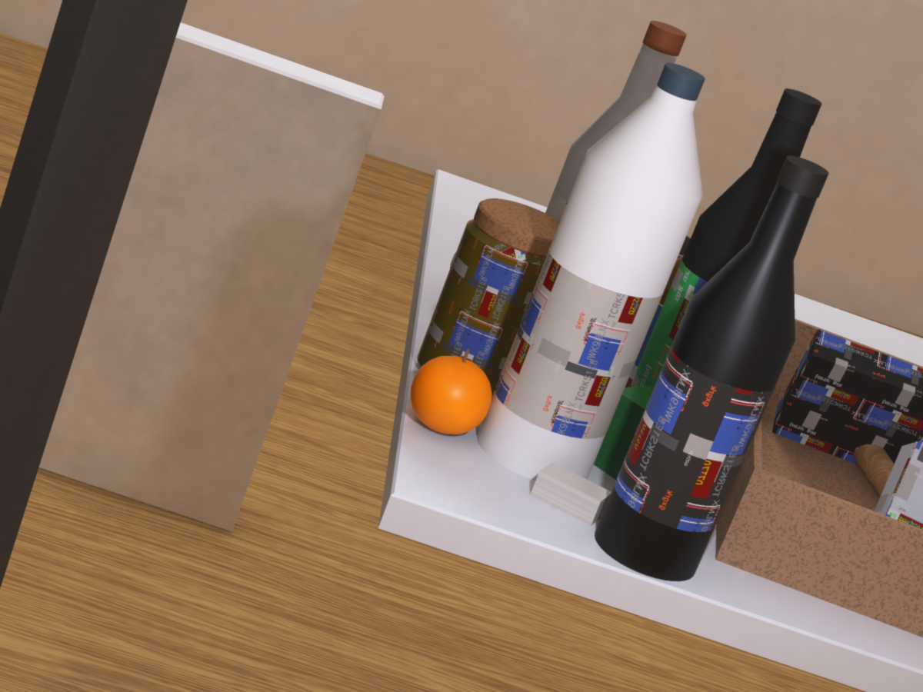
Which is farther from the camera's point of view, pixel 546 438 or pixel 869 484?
pixel 869 484

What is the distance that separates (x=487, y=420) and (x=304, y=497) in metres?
1.70

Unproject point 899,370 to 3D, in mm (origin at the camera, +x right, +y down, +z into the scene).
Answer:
(358, 20, 1969)

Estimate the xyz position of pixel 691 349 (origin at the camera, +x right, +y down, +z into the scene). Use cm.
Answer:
(15.5, 0.2, 161.9)

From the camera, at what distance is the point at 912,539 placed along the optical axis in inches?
67.28

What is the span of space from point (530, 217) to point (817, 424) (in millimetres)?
330

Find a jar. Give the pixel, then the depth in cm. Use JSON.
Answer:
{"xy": [489, 285], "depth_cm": 181.7}

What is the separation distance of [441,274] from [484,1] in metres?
3.00

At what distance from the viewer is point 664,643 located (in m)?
3.42

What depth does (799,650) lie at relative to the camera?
1673 millimetres

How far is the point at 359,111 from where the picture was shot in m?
3.05

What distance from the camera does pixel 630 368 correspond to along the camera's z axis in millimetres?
1746

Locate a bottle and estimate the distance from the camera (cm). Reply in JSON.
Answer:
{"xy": [599, 286], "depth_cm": 169.8}

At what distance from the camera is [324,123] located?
120.41 inches

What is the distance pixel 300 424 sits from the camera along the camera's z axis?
12.085 feet

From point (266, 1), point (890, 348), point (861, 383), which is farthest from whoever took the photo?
point (266, 1)

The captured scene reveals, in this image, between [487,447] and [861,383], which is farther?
[861,383]

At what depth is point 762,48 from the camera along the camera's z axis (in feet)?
16.70

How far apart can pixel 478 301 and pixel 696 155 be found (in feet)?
0.73
